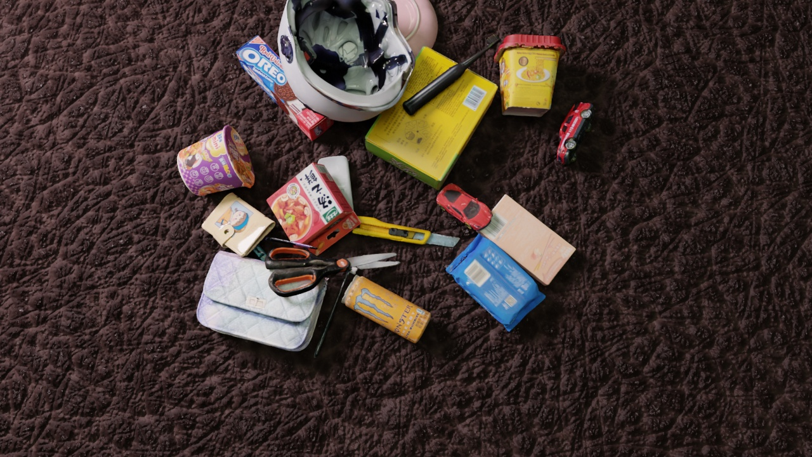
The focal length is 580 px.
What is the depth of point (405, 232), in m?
1.017
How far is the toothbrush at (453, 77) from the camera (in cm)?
101.1
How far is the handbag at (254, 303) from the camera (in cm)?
97.7
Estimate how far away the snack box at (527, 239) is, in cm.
102.6
